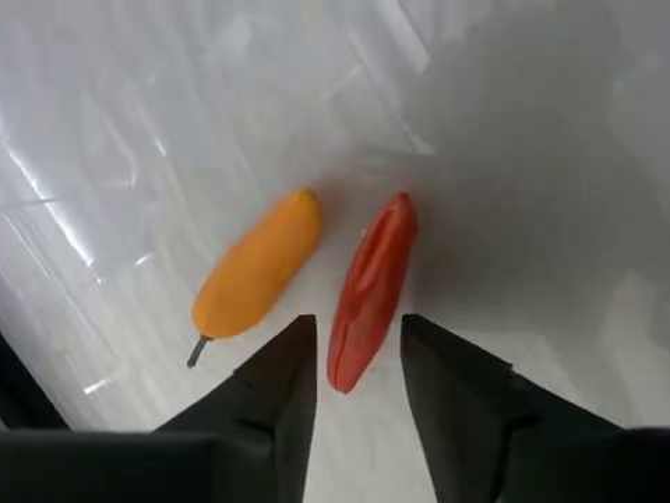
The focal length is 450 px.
range the red chili at 371,292 to pixel 170,44 (cm): 7.9
viewer distance to pixel 170,44 (cm): 11.2
depth to the orange chili at 256,263 (cm): 11.3
the red chili at 371,292 depth from viewpoint (cm): 10.2
depth of pixel 4,139 (cm): 14.4
